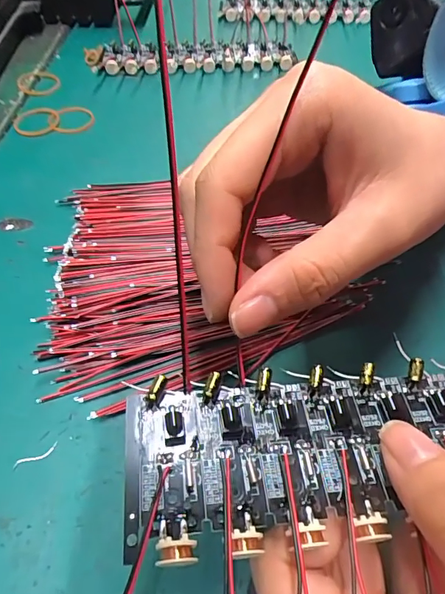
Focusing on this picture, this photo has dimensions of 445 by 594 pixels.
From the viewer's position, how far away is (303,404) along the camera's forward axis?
12.6cm

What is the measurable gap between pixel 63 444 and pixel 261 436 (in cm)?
9.4

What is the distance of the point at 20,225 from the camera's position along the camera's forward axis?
24.5 centimetres

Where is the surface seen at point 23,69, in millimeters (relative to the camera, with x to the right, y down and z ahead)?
(-161, -184, 341)

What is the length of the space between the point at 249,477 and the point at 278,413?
2.0 cm

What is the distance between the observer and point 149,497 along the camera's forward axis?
0.107 metres

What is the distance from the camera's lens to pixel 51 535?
0.505 feet

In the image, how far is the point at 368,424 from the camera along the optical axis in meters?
0.124

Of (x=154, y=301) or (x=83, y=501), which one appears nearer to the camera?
(x=83, y=501)

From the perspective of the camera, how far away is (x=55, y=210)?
0.252 meters

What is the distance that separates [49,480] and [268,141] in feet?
0.480

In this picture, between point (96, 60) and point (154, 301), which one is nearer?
point (154, 301)

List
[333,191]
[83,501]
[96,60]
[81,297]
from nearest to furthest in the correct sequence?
1. [333,191]
2. [83,501]
3. [81,297]
4. [96,60]

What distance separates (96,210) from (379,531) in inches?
8.11

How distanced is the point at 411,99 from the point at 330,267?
0.312 feet

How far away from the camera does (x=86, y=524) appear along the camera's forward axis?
156 mm

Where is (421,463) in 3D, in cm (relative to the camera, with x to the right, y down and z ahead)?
(4.9, 4.1, 10.5)

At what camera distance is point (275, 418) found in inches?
4.84

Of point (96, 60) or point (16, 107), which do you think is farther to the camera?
point (96, 60)

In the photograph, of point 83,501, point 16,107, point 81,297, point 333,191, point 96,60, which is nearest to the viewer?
point 333,191

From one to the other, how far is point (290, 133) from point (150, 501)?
0.105 m

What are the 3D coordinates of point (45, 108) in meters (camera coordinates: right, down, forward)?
(-0.130, -0.139, 0.311)

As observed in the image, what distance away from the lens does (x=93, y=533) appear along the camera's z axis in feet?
0.504
